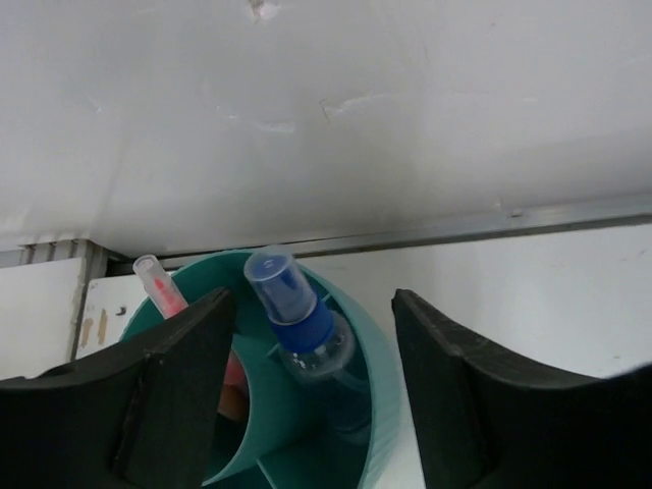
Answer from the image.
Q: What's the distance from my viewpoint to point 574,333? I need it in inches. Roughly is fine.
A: 9 inches
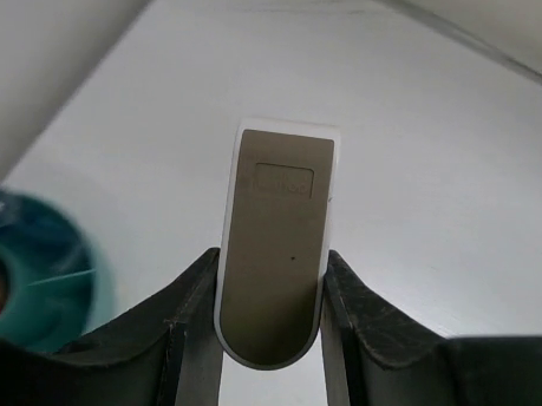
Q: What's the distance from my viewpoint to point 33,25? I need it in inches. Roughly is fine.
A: 17 inches
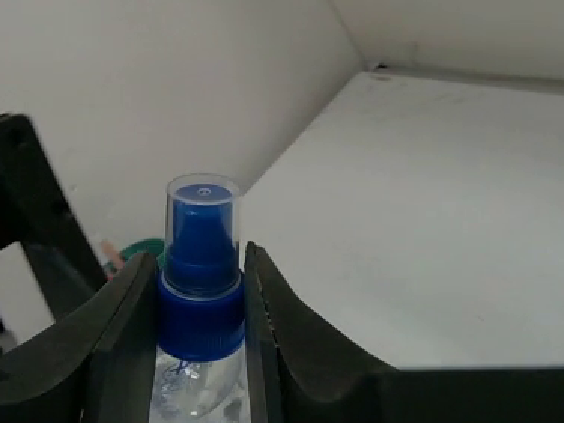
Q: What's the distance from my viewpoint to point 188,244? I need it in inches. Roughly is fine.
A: 5 inches
